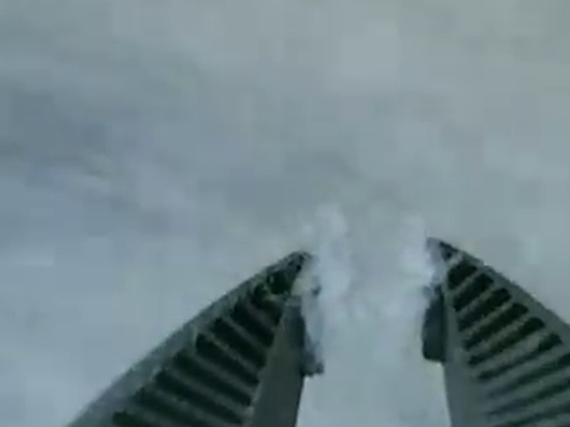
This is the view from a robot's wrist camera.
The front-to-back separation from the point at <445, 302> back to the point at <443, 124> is 4.4 inches.
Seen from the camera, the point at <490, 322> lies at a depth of 4.3 inches.
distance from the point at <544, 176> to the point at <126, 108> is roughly 4.8 inches
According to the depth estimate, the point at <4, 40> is 9.7 inches from the camera.
